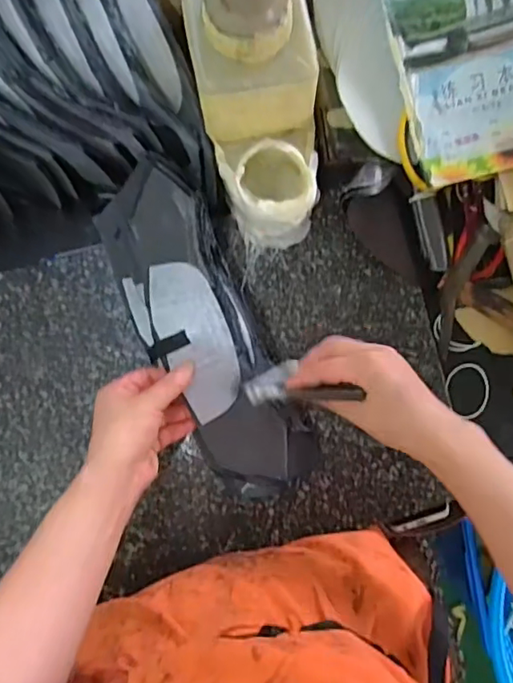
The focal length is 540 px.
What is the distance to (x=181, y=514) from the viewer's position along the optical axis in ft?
1.80

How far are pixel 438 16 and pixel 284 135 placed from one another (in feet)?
0.57

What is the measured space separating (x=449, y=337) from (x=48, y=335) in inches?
15.83

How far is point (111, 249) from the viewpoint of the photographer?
0.55 m

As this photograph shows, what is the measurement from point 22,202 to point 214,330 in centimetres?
24.0

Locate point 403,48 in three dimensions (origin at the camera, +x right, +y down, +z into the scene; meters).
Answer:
(0.134, -0.266, 0.487)

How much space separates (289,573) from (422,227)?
0.35 meters

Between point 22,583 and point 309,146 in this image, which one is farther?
point 309,146

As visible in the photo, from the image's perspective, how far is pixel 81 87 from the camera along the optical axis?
0.47 m

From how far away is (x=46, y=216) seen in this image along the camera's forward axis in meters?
0.56

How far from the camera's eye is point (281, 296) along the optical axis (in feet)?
1.81

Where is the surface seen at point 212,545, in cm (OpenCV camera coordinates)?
(-4.3, 20.4, 54.8)

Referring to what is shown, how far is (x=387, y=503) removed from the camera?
0.55m

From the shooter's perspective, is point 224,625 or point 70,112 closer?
point 224,625

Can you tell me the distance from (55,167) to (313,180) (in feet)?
0.77

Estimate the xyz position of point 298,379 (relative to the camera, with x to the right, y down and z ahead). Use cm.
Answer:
(3.6, 3.2, 45.4)

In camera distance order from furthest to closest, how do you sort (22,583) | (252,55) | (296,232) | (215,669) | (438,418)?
(296,232) → (252,55) → (438,418) → (22,583) → (215,669)

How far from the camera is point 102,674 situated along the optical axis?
0.39 meters

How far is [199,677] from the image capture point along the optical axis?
28.4cm

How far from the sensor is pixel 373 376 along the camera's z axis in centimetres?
40.6

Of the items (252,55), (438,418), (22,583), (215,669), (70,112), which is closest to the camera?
(215,669)

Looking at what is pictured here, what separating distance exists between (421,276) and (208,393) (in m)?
0.25

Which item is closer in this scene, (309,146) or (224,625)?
(224,625)
